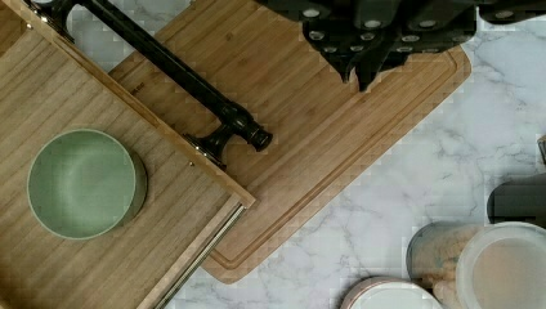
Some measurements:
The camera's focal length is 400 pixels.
How much distance lies between point column 510, row 214 and point column 111, row 259, point to point in meters?
=> 0.456 meters
Guess how far the cutting board at column 335, row 129 is from the lens. (in meters)
=> 0.482 meters
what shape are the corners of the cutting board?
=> the corners of the cutting board are rounded.
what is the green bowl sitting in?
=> an open wooden drawer
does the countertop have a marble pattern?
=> yes, white with grey veins
How far does the handle at column 174, row 71 lie from the point of view of this shot in meters?
=> 0.418 meters
In this picture, how far from the camera is point column 402, row 232 in meters?
=> 0.482 meters
